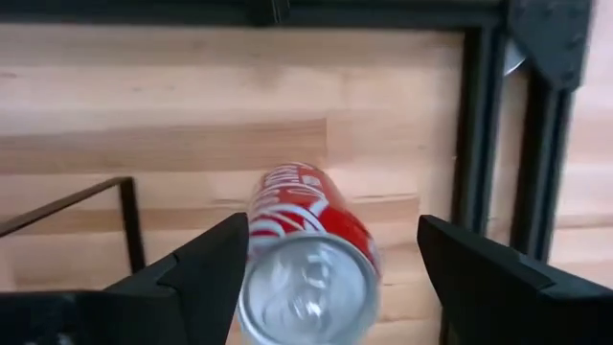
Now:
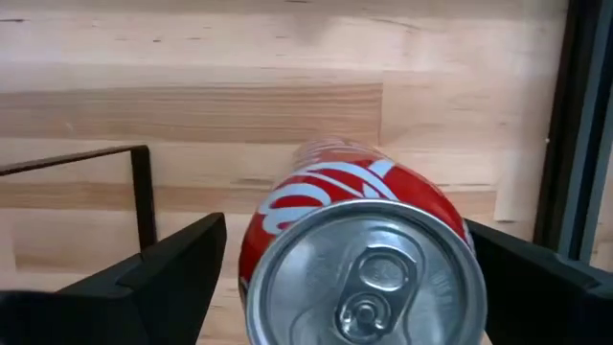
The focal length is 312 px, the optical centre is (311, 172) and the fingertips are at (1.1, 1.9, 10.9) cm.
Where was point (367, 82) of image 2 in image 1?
[314, 118]
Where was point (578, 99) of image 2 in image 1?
[470, 131]
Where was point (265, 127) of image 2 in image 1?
[234, 158]
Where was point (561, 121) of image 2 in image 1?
[462, 145]
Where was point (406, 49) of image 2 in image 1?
[343, 92]
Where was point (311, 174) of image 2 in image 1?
[272, 214]
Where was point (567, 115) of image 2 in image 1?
[465, 140]
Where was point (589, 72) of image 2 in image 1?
[477, 111]
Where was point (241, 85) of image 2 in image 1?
[212, 124]
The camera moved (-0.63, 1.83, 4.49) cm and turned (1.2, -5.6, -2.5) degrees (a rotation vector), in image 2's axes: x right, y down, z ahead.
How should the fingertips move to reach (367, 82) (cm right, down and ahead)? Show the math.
In image 1: (314, 118)
Lens distortion: small
Without the rotation = (314, 118) rotated by (-1.2, 5.6, 2.5) degrees = (347, 125)
Parallax in y = 125 - 82 = 43 px
Pixels from centre = 125 - 172 = -47 px
Depth = (focal length * move down - pixels from centre * move ahead) / parallax = (312 * 1.83 - (-47) * 4.49) / 43 = (570.96 - (-211.03)) / 43 = 781.99 / 43 = 18.2 cm
Right of the camera = (x - centre x) * depth / focal length = (367 - 311) * 18.2 / 312 = 3.3 cm
Down from the camera = (y - centre y) * depth / focal length = (82 - 172) * 18.2 / 312 = -5.2 cm
Offset = (right, down, depth) - fingertips = (3.3, -5.2, 18.2) - (1.1, 1.9, 10.9) = (2.2, -7.1, 7.3) cm
Between the fingers? no
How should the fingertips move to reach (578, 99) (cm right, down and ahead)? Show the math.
In image 1: (470, 131)
Lens distortion: small
Without the rotation = (470, 131) rotated by (-1.2, 5.6, 2.5) degrees = (512, 144)
Parallax in x = 512 - 578 = -66 px
Pixels from centre = 512 - 311 = 201 px
Depth = (focal length * move right - pixels from centre * move ahead) / parallax = (312 * (-0.63) - 201 * 4.49) / (-66) = (-196.56 - 902.49) / (-66) = -1099.05 / (-66) = 16.7 cm
Right of the camera: about 14.5 cm
Down from the camera: about -4.0 cm
Offset = (right, down, depth) - fingertips = (14.5, -4.0, 16.7) - (1.1, 1.9, 10.9) = (13.4, -5.9, 5.8) cm
Between the fingers? no
